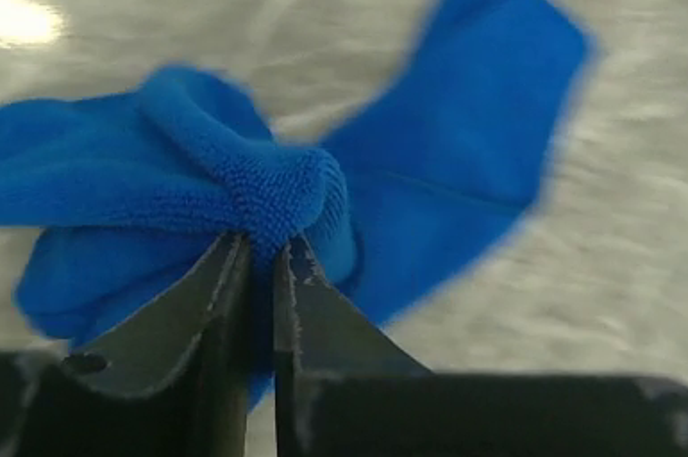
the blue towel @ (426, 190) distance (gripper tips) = 0.22 m
